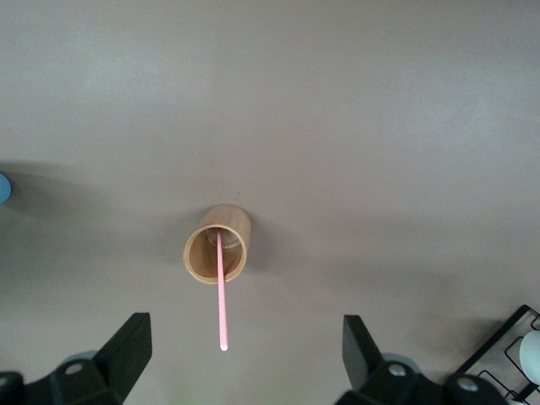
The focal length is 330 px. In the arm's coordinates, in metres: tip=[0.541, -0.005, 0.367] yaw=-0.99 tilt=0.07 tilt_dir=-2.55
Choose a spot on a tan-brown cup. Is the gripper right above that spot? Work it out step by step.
Tan-brown cup: pixel (228, 218)
Spot straight below the gripper: (262, 199)
Gap right in the picture: about -0.046 m
Gap up in the picture: about -0.013 m
Picture right, in the arm's axes = (cos(yaw), sin(yaw)) = (cos(-0.99), sin(-0.99)) = (0.549, -0.836)
Picture up, in the arm's axes = (-sin(yaw), cos(yaw)) = (0.836, 0.549)
Move = gap right * picture right + gap up * picture up = -0.046 * (0.549, -0.836) + (-0.013) * (0.836, 0.549) = (-0.036, 0.031) m
Target = tip + move = (0.541, -0.005) + (-0.036, 0.031) = (0.505, 0.026) m
Length of the move = sqrt((-0.036)^2 + 0.031^2) = 0.048 m
Lined up (within 0.02 m)? 0.048 >= 0.02, so no
